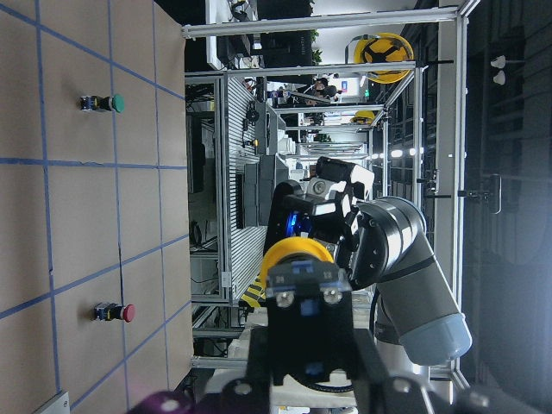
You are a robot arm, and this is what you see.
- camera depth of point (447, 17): 124.7 centimetres.
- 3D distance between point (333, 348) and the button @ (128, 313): 82.4 centimetres.
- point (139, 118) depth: 107.2 centimetres.
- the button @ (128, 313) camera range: 86.6 centimetres.
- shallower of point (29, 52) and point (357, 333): Point (357, 333).
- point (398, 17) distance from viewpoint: 126.3 centimetres.
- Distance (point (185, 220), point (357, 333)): 131.6 centimetres.
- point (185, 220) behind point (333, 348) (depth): 127.7 centimetres.
